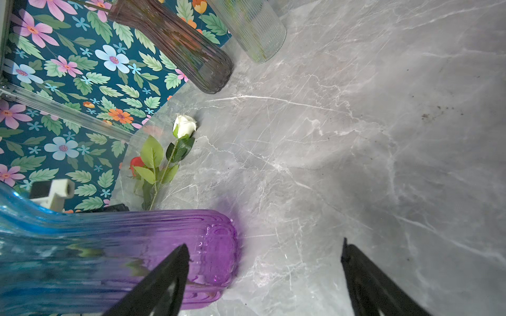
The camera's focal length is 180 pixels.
- Aligning with the vase seen at (195,55). Lateral correction? Vertical correction in centimeters?
- left 13.8cm, up 9.2cm
- How far away along the pointing direction is the vase seen at (195,55) from the gripper fingertips in centimeters?
- 35.0cm
- Distance from the end of the fingers to the white rose, please. Answer in centimeters.
- 37.5cm
